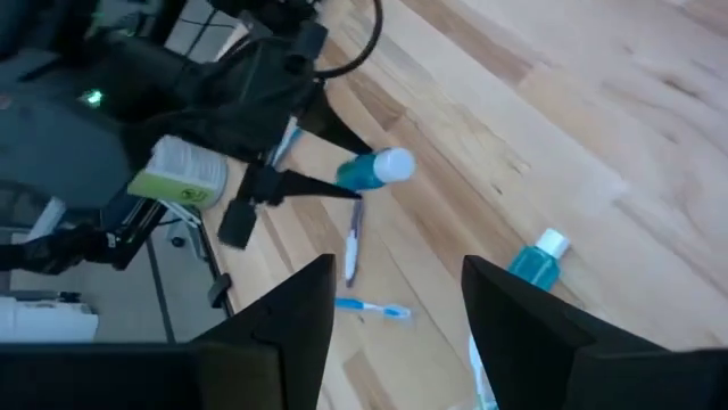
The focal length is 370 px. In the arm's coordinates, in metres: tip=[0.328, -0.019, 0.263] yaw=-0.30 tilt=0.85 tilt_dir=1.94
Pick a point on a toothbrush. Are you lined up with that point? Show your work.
Toothbrush: at (393, 311)
Where the gripper would land if lowered straight down: (558, 297)
Gap right in the picture ≈ -0.160 m
Gap up in the picture ≈ -0.012 m
Picture right, in the arm's axes = (cos(yaw), sin(yaw)) = (cos(-0.30), sin(-0.30)) = (0.955, -0.296)
Picture up, in the arm's axes = (-sin(yaw), cos(yaw)) = (0.296, 0.955)
Move = gap right × picture right + gap up × picture up = -0.160 × (0.955, -0.296) + (-0.012) × (0.296, 0.955) = (-0.156, 0.036) m
Target = tip + move = (0.328, -0.019) + (-0.156, 0.036) = (0.172, 0.017) m
Distance to move = √((-0.156)² + 0.036²) = 0.160 m
Lined up (within 0.02 m)? 0.160 ≥ 0.02, so no
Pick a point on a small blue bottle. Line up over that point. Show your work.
Small blue bottle: at (535, 265)
Where the gripper would land if lowered straight down: (558, 297)
Gap right in the picture ≈ -0.012 m
Gap up in the picture ≈ 0.027 m
Picture right, in the arm's axes = (cos(yaw), sin(yaw)) = (cos(-0.30), sin(-0.30)) = (0.955, -0.296)
Picture up, in the arm's axes = (-sin(yaw), cos(yaw)) = (0.296, 0.955)
Move = gap right × picture right + gap up × picture up = -0.012 × (0.955, -0.296) + 0.027 × (0.296, 0.955) = (-0.003, 0.029) m
Target = tip + move = (0.328, -0.019) + (-0.003, 0.029) = (0.325, 0.010) m
Distance to move = √((-0.003)² + 0.029²) = 0.029 m
Lined up already (within 0.02 m)? 0.029 ≥ 0.02, so no
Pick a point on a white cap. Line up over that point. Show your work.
White cap: at (552, 243)
Where the gripper would land if lowered straight down: (558, 297)
Gap right in the picture ≈ 0.004 m
Gap up in the picture ≈ 0.045 m
Picture right, in the arm's axes = (cos(yaw), sin(yaw)) = (cos(-0.30), sin(-0.30)) = (0.955, -0.296)
Picture up, in the arm's axes = (-sin(yaw), cos(yaw)) = (0.296, 0.955)
Move = gap right × picture right + gap up × picture up = 0.004 × (0.955, -0.296) + 0.045 × (0.296, 0.955) = (0.017, 0.042) m
Target = tip + move = (0.328, -0.019) + (0.017, 0.042) = (0.345, 0.023) m
Distance to move = √(0.017² + 0.042²) = 0.045 m
Lined up already (within 0.02 m)? 0.045 ≥ 0.02, so no
